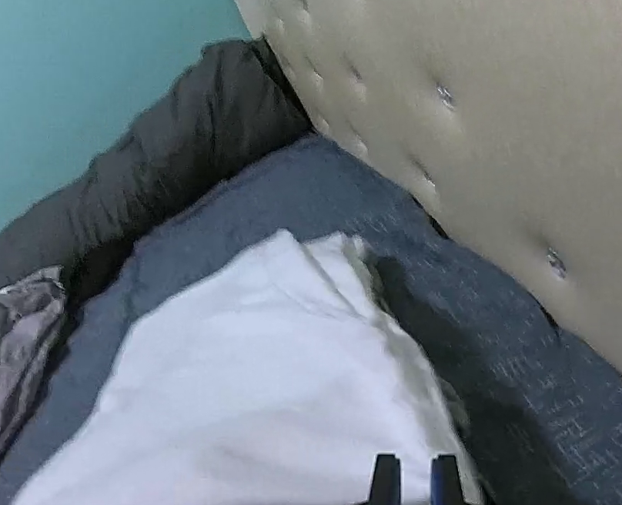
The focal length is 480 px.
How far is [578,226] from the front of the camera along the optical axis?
0.211 meters

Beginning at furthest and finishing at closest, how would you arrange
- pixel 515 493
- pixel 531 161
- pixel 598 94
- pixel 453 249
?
pixel 453 249
pixel 531 161
pixel 515 493
pixel 598 94

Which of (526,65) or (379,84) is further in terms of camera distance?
(379,84)

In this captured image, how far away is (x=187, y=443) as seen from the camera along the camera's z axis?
0.554ft

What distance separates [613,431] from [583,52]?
18.3 centimetres

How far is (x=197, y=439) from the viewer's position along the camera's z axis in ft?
0.560

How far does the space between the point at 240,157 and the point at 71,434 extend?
0.524 m

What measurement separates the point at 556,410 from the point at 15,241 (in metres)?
1.176

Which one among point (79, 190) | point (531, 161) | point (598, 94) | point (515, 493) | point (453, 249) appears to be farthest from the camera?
point (79, 190)

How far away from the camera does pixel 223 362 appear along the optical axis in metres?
0.241

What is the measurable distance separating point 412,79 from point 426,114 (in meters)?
0.029

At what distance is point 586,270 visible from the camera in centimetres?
22.0

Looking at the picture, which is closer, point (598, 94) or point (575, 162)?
point (598, 94)

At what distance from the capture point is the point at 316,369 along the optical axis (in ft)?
0.641

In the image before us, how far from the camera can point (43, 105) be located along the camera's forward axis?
107.2cm

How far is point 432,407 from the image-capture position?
16.0 cm

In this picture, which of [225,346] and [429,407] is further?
[225,346]

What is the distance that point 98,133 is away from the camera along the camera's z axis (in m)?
1.132

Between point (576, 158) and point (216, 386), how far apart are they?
20.2 centimetres

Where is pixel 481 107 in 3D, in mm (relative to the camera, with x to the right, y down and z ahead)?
(93, -87, 252)

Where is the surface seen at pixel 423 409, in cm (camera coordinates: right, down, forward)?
(4.0, 5.6, 15.8)

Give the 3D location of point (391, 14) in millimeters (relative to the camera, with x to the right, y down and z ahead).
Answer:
(47, -171, 303)

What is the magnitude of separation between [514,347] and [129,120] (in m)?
1.131
